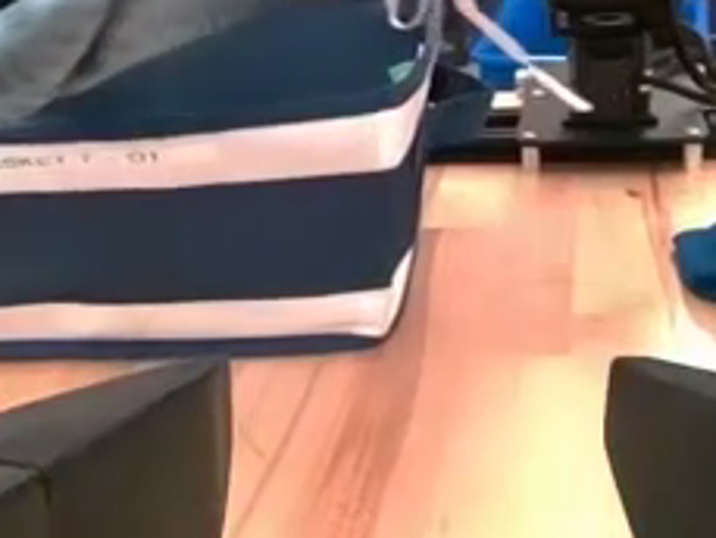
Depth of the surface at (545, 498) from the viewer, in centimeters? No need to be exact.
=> 38 cm
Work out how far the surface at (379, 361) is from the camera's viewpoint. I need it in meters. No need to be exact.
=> 0.49 m
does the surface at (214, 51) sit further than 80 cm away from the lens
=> No
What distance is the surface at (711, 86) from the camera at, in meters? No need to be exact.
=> 0.70 m
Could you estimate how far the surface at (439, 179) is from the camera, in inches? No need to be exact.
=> 28 in
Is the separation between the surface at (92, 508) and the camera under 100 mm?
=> Yes
